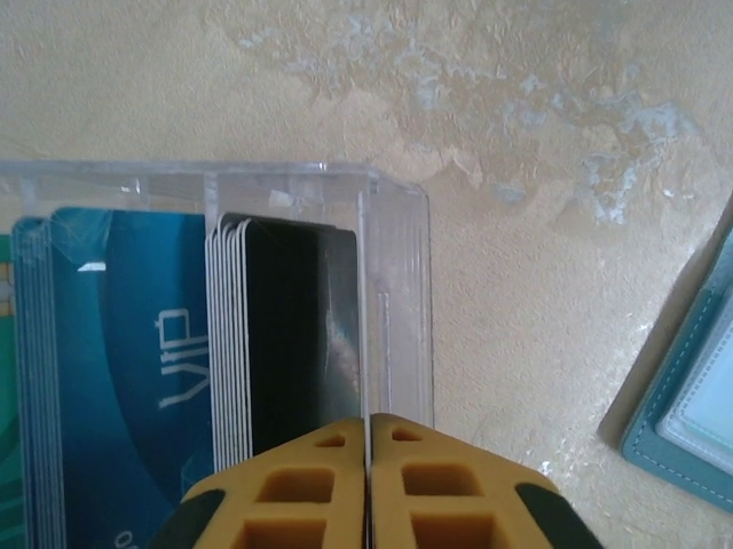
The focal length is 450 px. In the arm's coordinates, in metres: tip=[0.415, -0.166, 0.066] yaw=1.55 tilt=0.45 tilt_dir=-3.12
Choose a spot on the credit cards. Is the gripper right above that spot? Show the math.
Credit cards: pixel (299, 332)
Spot straight below the gripper: (368, 382)
Gap right in the image ≈ -0.015 m
Gap up in the image ≈ 0.021 m
Image right, in the arm's axes = (cos(yaw), sin(yaw)) = (cos(1.55), sin(1.55)) = (0.021, 1.000)
Image up, in the arm's axes = (-sin(yaw), cos(yaw)) = (-1.000, 0.021)
Move = gap right × image right + gap up × image up = -0.015 × (0.021, 1.000) + 0.021 × (-1.000, 0.021) = (-0.021, -0.015) m
New position = tip + move = (0.415, -0.166) + (-0.021, -0.015) = (0.394, -0.181) m
Distance to move = √((-0.021)² + (-0.015)²) = 0.026 m
Lined up (within 0.02 m)? 0.026 ≥ 0.02, so no
